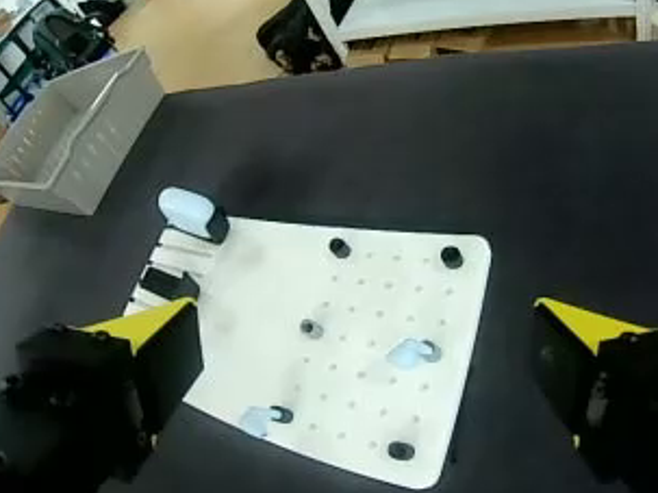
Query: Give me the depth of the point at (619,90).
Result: Close to 28.3 cm.
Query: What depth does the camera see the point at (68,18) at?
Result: 223.5 cm from the camera.
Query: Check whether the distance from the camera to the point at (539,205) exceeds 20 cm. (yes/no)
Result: Yes
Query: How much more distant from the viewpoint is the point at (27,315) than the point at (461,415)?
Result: Roughly 24.3 cm farther from the camera.
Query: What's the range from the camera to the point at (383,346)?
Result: It's about 27.8 cm away.
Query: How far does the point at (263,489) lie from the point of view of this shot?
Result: About 26.6 cm.
